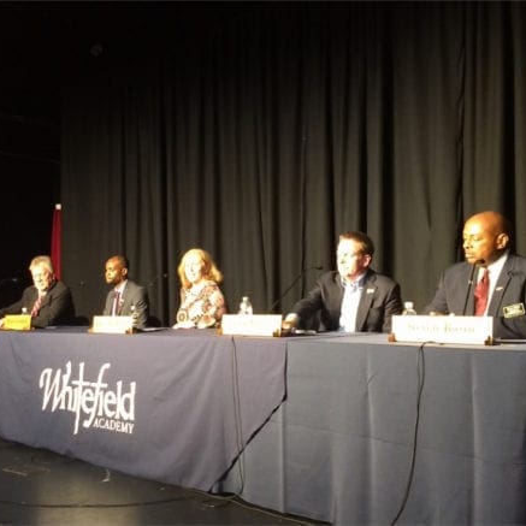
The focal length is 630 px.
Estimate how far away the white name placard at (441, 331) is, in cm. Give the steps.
Edge pixels: (391, 329), (493, 331)
Real size ≈ 27.3 cm
Size in pixels = sqrt((493 - 391)^2 + (331 - 329)^2) = 102 px
Distance = focal length * real size / size in pixels = 630 * 27.3 / 102 = 168.6 cm
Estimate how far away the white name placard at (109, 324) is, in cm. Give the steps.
Edge pixels: (91, 324), (134, 325)
Real size ≈ 18.3 cm
Size in pixels = sqrt((134 - 91)^2 + (325 - 324)^2) = 43 px
Distance = focal length * real size / size in pixels = 630 * 18.3 / 43 = 268.1 cm
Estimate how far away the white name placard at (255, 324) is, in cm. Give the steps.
Edge pixels: (220, 324), (282, 326)
Real size ≈ 21.4 cm
Size in pixels = sqrt((282 - 220)^2 + (326 - 324)^2) = 62 px
Distance = focal length * real size / size in pixels = 630 * 21.4 / 62 = 217.5 cm
